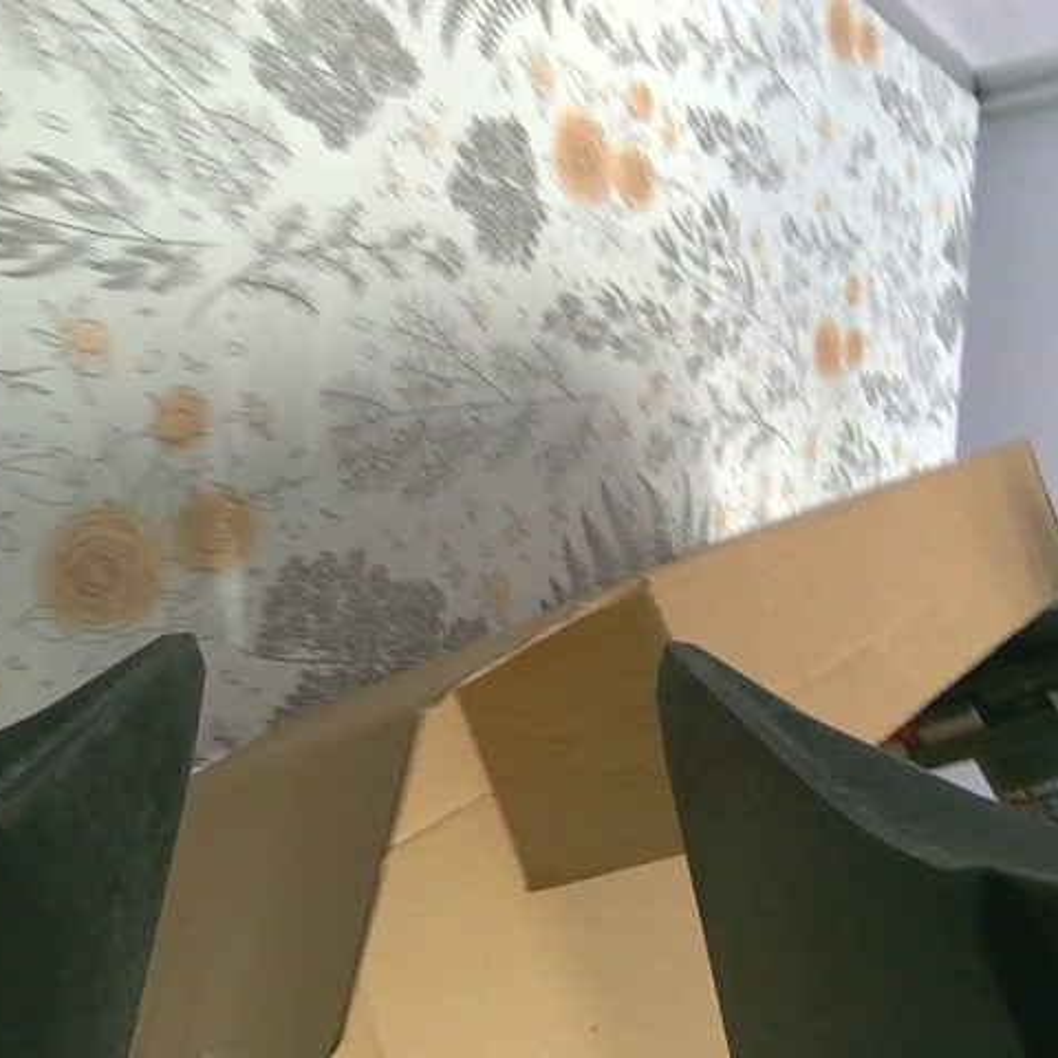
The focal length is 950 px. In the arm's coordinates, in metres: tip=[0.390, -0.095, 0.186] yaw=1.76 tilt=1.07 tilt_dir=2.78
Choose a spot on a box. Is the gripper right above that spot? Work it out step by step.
Box: at (349, 891)
Spot straight below the gripper: (18, 588)
Gap right in the picture ~ -0.005 m (measured parallel to the ground, though from here the point appears right of the landing spot)
Gap up in the picture ~ -0.041 m
Picture right, in the arm's axes = (cos(yaw), sin(yaw)) = (cos(1.76), sin(1.76)) = (-0.188, 0.982)
Picture up, in the arm's axes = (-sin(yaw), cos(yaw)) = (-0.982, -0.188)
Move = gap right * picture right + gap up * picture up = -0.005 * (-0.188, 0.982) + (-0.041) * (-0.982, -0.188) = (0.041, 0.003) m
Goal = tip + move = (0.390, -0.095) + (0.041, 0.003) = (0.431, -0.092) m
Length of the move = sqrt(0.041**2 + 0.003**2) = 0.041 m
Lined up (within 0.02 m)? 0.041 >= 0.02, so no
